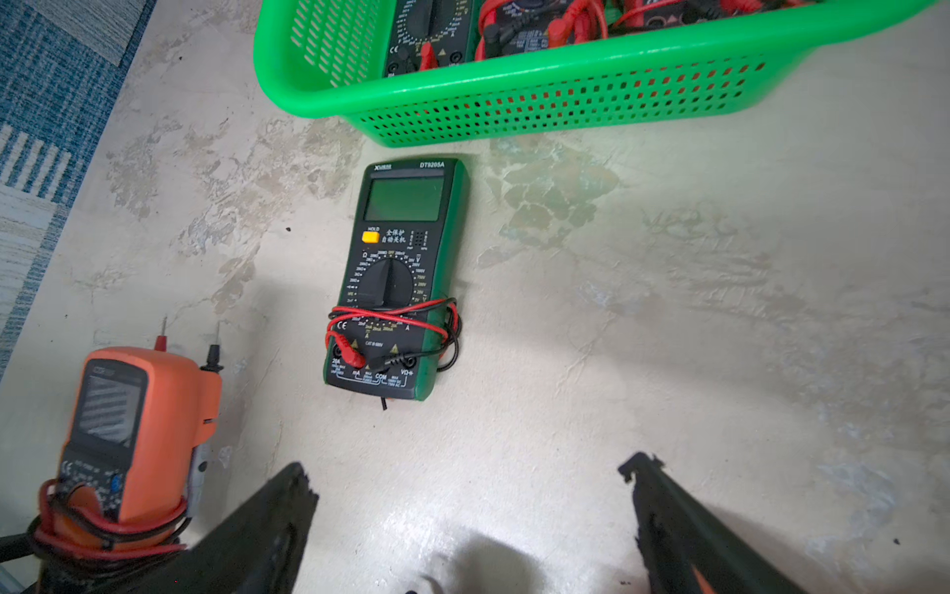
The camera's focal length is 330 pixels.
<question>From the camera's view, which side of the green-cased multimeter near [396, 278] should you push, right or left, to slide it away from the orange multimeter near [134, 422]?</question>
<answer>left</answer>
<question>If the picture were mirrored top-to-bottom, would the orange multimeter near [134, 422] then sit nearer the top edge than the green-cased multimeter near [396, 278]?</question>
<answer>yes</answer>
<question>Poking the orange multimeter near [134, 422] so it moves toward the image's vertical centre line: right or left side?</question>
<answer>left</answer>
